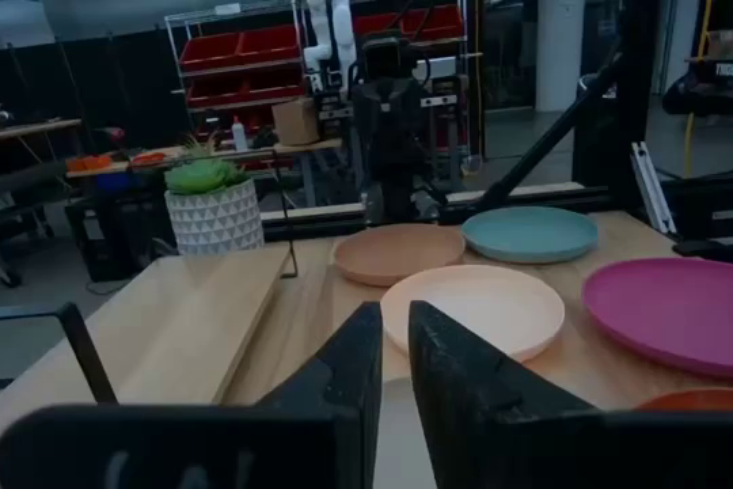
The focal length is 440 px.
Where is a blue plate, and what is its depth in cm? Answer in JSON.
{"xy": [523, 235], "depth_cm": 63.9}
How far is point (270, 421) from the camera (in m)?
0.04
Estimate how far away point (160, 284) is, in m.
0.54
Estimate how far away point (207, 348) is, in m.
0.40
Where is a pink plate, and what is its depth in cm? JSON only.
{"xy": [698, 313], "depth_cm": 42.2}
